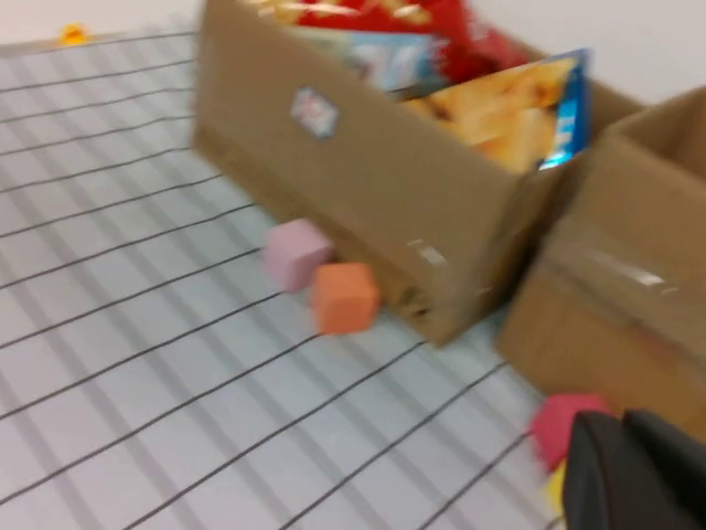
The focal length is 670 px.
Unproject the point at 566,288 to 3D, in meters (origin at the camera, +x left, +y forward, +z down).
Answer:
(-0.129, 0.402, 0.006)

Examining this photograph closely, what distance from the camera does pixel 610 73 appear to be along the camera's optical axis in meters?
0.566

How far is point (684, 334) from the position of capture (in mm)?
362

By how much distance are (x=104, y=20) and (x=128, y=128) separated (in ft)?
0.716

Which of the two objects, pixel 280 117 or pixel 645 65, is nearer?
pixel 280 117

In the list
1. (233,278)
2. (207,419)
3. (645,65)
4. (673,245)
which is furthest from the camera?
(645,65)

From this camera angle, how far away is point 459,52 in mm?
504

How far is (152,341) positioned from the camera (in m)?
0.419

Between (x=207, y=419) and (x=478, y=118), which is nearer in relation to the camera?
(x=207, y=419)

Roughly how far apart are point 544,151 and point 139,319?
0.277 m

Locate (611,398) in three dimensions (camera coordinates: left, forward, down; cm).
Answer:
(-16.0, 41.5, 7.3)

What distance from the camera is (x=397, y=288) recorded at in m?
0.451

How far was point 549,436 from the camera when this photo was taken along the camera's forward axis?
413 mm

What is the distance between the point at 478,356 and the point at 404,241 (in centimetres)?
10.5

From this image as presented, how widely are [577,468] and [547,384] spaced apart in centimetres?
34.4

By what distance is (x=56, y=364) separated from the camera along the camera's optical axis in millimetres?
391

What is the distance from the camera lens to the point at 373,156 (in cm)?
42.1

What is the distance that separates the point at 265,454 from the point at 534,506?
0.528 feet

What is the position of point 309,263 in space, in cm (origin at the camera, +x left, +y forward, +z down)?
(2.9, 46.8, -1.1)

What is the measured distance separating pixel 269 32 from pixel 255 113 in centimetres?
6.0

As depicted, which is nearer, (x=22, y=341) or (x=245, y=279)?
(x=22, y=341)

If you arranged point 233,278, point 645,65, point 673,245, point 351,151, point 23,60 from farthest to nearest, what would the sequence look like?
point 23,60 → point 645,65 → point 233,278 → point 351,151 → point 673,245

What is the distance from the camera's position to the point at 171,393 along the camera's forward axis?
0.394 meters
